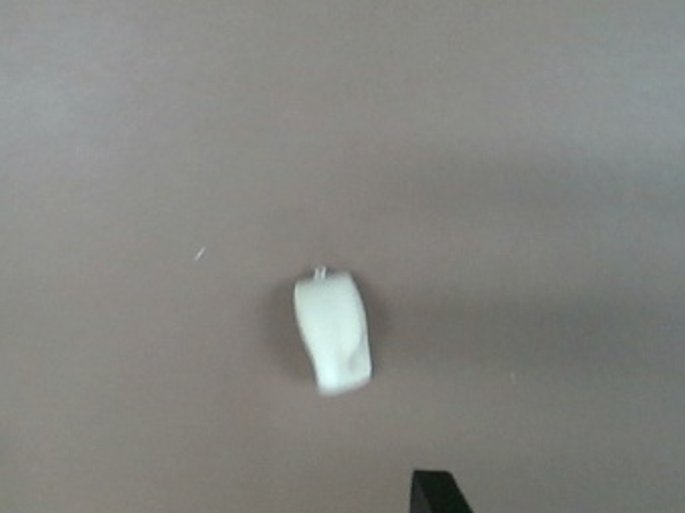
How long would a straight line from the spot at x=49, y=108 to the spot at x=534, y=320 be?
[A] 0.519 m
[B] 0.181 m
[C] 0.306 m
C

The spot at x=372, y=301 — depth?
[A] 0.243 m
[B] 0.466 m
B

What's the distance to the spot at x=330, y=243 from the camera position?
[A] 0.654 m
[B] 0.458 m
B

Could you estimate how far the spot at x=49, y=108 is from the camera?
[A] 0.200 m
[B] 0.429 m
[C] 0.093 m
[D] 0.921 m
B

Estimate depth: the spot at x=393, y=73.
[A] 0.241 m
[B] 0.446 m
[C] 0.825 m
B

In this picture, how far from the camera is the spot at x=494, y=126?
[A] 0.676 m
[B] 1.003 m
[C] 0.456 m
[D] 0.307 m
C

